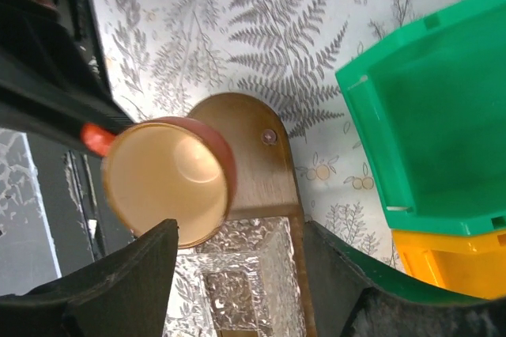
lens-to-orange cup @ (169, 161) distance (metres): 0.163
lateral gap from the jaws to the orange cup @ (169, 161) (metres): left 0.033
